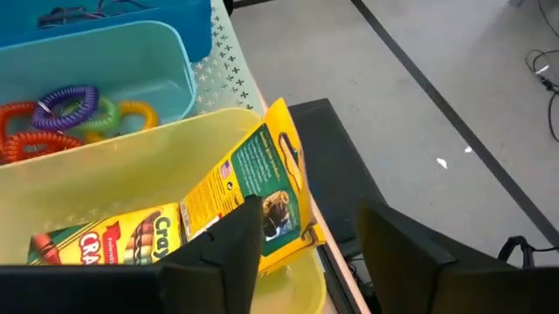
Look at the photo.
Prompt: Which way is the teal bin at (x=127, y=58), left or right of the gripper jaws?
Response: left

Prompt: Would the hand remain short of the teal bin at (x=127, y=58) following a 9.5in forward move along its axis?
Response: no

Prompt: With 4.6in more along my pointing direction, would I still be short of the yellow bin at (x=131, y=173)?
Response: no

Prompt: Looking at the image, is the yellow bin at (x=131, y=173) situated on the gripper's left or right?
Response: left

